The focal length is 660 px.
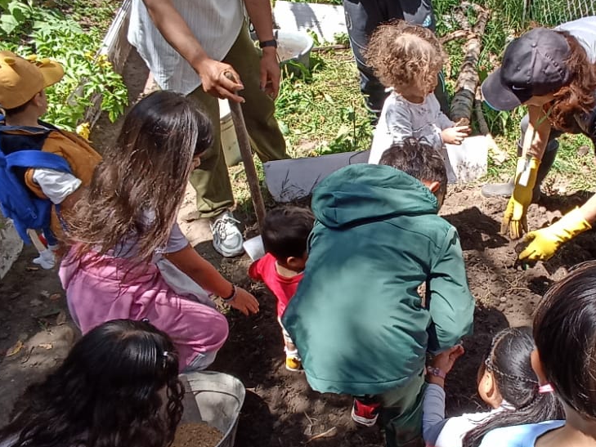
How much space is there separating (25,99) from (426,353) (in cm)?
153

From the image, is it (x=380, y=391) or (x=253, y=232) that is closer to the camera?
(x=380, y=391)

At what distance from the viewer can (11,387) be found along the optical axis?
9.46 feet

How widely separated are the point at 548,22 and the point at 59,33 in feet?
10.7

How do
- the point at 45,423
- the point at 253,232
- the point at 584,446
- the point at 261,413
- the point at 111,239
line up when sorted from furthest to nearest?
the point at 253,232 → the point at 261,413 → the point at 111,239 → the point at 45,423 → the point at 584,446

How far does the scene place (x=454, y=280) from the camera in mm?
1890

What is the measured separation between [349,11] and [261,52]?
0.59 m

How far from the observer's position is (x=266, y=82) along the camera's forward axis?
3087 millimetres

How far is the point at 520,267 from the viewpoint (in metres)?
3.01

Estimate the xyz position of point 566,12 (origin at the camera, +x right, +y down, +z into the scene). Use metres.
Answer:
(1.81, -1.43, 4.20)

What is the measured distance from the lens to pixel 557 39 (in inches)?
81.7

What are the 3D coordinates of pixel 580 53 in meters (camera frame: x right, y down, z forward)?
(0.94, -0.57, 2.08)

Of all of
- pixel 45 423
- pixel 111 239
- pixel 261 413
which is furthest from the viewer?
pixel 261 413

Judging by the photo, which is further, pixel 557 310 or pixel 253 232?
pixel 253 232

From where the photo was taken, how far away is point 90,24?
5.25m

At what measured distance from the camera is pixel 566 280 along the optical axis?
1.17 metres

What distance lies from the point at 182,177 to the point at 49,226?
0.57m

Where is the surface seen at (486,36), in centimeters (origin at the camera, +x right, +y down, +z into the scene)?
(133, -133, 450)

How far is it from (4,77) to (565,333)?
6.27 ft

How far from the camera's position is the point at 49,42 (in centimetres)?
453

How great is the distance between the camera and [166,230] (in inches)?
86.7

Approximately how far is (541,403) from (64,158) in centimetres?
170

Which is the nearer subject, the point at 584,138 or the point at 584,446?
the point at 584,446
